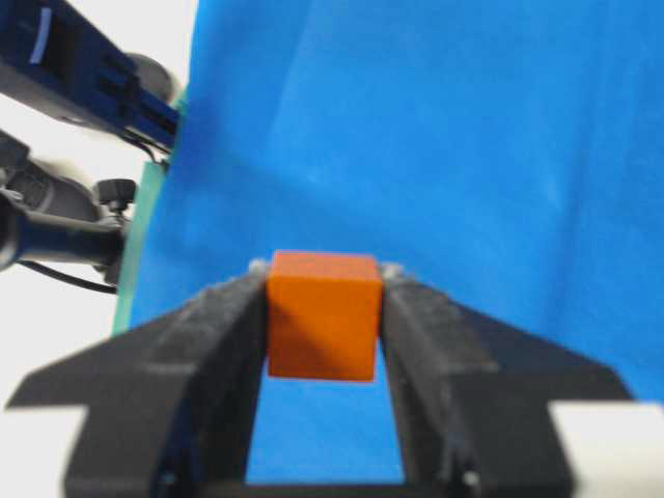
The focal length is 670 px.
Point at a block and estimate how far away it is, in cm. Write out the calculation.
Position in the image: (323, 314)
Opposite edges: (319, 380), (326, 254)
Span in pixels = √((326 - 319)² + (380 - 254)²) = 126 px
True span ≈ 2.9 cm
Distance from the camera = focal length × true span / span in pixels = 670 × 2.9 / 126 = 15.4 cm
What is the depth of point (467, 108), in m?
0.375
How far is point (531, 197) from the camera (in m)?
0.367
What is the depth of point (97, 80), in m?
0.254
